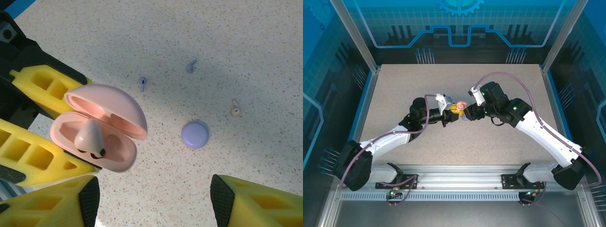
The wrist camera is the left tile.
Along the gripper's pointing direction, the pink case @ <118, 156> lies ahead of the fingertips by 1.1 cm.
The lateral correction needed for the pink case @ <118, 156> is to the left.
